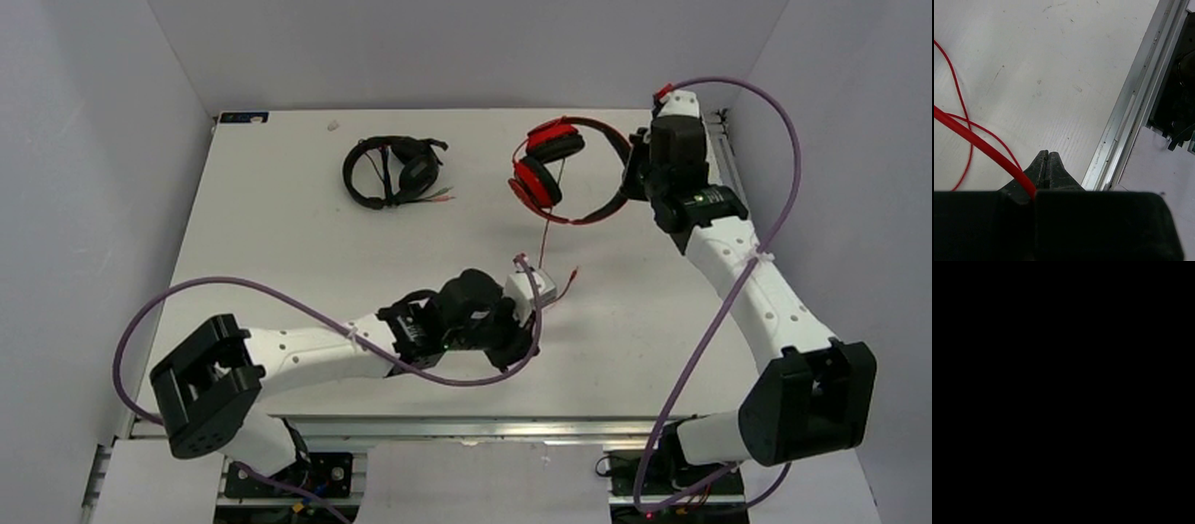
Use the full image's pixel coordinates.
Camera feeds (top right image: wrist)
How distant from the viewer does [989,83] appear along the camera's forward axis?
259 mm

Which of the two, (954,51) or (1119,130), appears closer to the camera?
(954,51)

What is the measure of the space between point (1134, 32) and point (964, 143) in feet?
0.93

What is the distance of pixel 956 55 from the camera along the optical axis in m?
0.25

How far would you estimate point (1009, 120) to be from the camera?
0.856 feet

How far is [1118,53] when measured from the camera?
1.016ft

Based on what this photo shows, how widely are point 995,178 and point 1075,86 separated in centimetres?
15.5

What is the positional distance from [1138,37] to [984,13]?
21.9cm

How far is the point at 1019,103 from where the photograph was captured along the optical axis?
0.27 metres

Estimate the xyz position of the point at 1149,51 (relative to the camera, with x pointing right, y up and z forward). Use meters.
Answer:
(0.133, 0.123, 0.337)

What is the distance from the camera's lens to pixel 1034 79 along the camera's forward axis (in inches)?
10.79

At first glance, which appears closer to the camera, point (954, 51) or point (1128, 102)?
point (954, 51)

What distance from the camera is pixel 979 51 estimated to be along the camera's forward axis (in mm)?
259

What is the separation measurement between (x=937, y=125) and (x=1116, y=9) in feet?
0.96

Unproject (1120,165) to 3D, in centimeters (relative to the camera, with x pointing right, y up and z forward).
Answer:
(7.6, -4.8, 29.5)

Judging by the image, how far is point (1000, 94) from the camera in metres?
0.26

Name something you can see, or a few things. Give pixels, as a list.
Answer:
- cable (953, 128)
